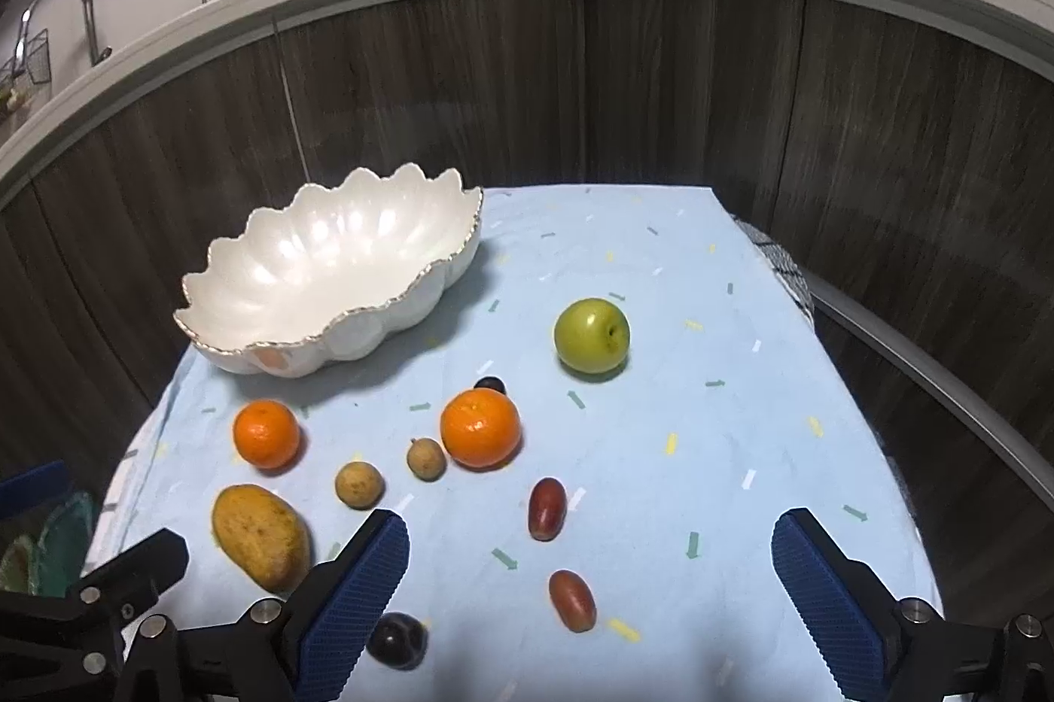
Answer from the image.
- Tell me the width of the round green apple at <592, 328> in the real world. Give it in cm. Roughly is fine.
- Roughly 5 cm.
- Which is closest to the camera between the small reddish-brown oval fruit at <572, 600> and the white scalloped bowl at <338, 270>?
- I'd say the small reddish-brown oval fruit.
